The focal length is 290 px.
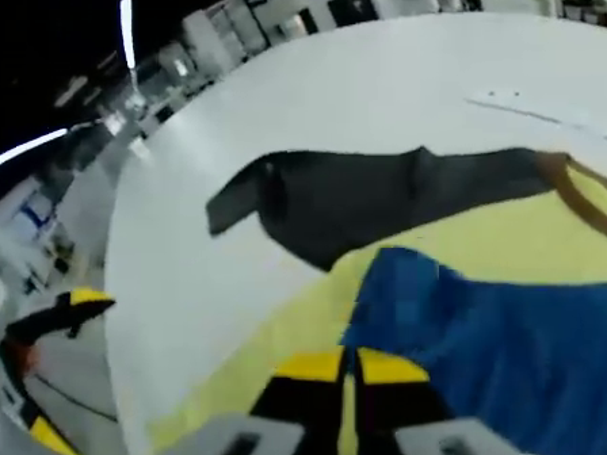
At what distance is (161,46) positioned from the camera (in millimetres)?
4217

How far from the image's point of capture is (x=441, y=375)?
0.13 metres

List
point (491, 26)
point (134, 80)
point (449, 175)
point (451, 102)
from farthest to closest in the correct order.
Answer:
1. point (134, 80)
2. point (491, 26)
3. point (451, 102)
4. point (449, 175)

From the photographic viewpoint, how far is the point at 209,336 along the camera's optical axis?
239 millimetres

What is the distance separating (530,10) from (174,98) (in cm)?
514.2

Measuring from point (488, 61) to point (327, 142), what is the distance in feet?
1.02

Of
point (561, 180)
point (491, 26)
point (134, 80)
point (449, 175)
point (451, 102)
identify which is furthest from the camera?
point (134, 80)

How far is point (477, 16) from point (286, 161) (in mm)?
748

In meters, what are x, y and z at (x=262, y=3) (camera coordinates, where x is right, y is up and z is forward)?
(-1.020, 4.456, 4.381)

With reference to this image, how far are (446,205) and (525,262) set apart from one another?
3.18 inches

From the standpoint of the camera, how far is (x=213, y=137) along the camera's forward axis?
2.079 ft

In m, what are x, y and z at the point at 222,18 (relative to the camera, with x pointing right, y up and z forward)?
(-1.801, 4.142, 4.437)

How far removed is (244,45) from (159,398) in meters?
6.15

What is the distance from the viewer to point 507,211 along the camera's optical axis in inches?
6.78

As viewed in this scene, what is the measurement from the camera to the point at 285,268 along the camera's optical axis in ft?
0.82

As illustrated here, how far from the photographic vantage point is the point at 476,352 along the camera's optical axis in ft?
0.41

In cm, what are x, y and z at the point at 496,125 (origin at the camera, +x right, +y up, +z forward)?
(20.2, 10.9, 23.7)

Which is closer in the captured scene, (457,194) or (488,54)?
(457,194)

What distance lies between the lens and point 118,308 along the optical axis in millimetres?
356

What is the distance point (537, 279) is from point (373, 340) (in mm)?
112

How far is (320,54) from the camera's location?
0.77 meters

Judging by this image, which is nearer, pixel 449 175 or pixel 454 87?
pixel 449 175

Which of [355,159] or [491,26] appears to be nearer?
[355,159]
